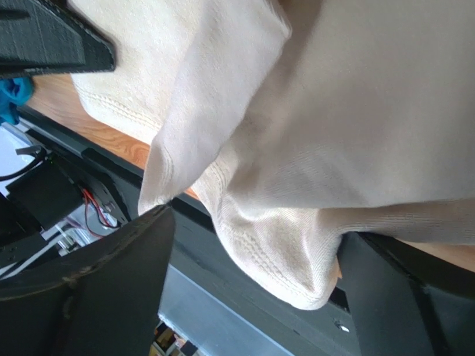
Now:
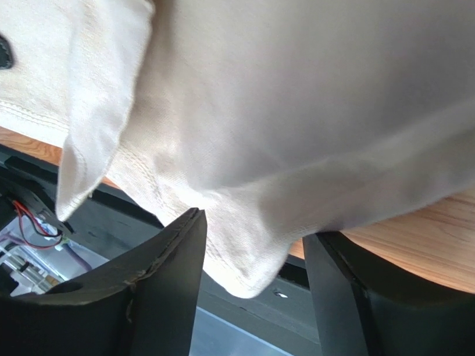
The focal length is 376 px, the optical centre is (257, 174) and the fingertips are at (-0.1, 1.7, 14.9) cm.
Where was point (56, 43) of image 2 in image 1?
[166, 49]
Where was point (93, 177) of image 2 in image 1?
[181, 181]
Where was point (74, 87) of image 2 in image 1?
[180, 93]
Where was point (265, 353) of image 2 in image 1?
out of view
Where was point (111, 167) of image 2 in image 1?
[200, 174]
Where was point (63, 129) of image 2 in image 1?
[153, 127]
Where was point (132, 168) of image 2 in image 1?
[210, 177]
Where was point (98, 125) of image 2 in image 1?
[196, 132]
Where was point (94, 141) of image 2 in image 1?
[188, 147]
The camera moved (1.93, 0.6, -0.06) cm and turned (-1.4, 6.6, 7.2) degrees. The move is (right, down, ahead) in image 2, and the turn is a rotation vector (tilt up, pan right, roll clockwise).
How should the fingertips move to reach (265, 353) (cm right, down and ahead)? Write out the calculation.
Match in image 1: out of view, so can't triangulate
Depth ~ 32.9 cm
Right of the camera = (x - centre x) * depth / focal length = (265 - 257) * 32.9 / 376 = 0.7 cm
Down from the camera = (y - centre y) * depth / focal length = (353 - 174) * 32.9 / 376 = 15.7 cm
From the fingertips = (right, down, depth) - fingertips = (0.7, 15.7, 32.9) - (-0.1, 1.7, 14.9) = (0.8, 14.0, 18.0) cm
Would closing now pinch that exact spot? no
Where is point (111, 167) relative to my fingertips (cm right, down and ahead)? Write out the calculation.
Match in image 1: (200, 174)
Lens distortion: small
Corrected for the turn = (200, 174) rotated by (1.4, -6.6, -7.2) degrees = (155, 175)
Parallax in x = 155 - 111 = 44 px
Pixels from centre = 155 - 257 = -102 px
Depth = (focal length * move right - pixels from centre * move ahead) / parallax = (376 * 1.93 - (-102) * (-0.06)) / 44 = (725.68 - 6.12) / 44 = 719.56 / 44 = 16.4 cm
Right of the camera = (x - centre x) * depth / focal length = (111 - 257) * 16.4 / 376 = -6.4 cm
Down from the camera = (y - centre y) * depth / focal length = (167 - 174) * 16.4 / 376 = -0.3 cm
From the fingertips = (right, down, depth) - fingertips = (-6.4, -0.3, 16.4) - (-0.1, 1.7, 14.9) = (-6.3, -2.0, 1.5) cm
Would closing now pinch that exact spot? no
